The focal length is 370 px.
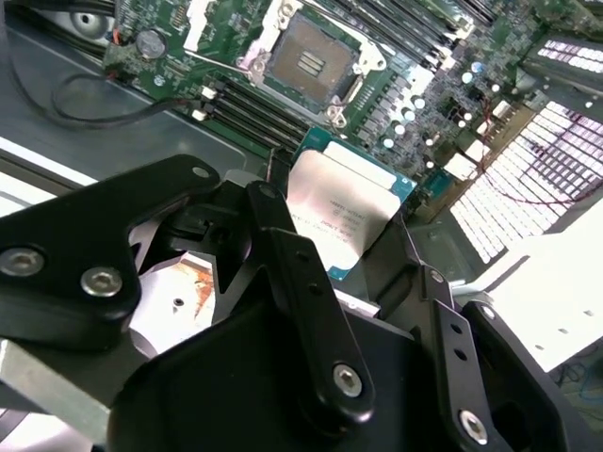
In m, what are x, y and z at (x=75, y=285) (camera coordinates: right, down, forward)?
(-0.039, 0.011, 0.064)

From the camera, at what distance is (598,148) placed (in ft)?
0.72

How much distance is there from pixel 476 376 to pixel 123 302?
0.08 meters

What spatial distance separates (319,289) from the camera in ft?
0.27

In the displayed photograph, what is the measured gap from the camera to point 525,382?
94mm

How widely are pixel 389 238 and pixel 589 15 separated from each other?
195 mm

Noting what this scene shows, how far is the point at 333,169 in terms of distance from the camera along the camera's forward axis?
148mm

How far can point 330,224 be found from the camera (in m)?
0.15

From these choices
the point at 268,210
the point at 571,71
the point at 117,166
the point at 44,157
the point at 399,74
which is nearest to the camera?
the point at 268,210

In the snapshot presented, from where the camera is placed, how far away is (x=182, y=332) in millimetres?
459

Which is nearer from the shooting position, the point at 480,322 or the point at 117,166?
the point at 480,322

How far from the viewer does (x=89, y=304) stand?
62 millimetres

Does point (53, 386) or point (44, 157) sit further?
point (44, 157)

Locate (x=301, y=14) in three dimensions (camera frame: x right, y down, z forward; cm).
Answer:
(0.1, -15.4, 27.2)

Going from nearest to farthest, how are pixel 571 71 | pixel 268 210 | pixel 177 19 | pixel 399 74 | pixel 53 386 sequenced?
pixel 53 386 → pixel 268 210 → pixel 571 71 → pixel 177 19 → pixel 399 74

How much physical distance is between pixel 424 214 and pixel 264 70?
187 mm

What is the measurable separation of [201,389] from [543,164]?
0.28 meters

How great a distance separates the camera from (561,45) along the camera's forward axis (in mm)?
260

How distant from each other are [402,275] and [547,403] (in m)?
0.05

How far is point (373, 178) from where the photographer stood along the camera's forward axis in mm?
154

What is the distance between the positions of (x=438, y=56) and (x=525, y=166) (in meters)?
0.10

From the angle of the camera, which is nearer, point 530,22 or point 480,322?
point 480,322

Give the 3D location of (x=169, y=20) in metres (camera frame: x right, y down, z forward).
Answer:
(-0.099, -0.153, 0.277)
